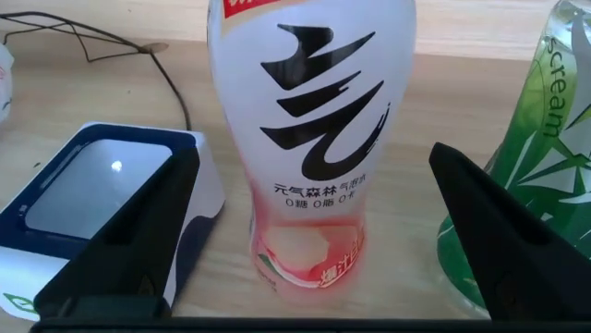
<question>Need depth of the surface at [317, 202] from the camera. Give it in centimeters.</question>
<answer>The depth is 10.7 centimeters.</answer>
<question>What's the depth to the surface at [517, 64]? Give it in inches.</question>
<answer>Looks like 12.9 inches.</answer>
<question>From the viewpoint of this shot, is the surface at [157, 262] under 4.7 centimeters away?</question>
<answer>No</answer>
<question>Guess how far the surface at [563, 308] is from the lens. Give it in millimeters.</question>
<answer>Estimated at 62 millimeters.</answer>
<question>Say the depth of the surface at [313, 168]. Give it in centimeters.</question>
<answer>Roughly 9.3 centimeters from the viewpoint.</answer>
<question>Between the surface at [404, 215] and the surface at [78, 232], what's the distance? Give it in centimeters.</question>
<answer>It's about 19.6 centimeters.</answer>
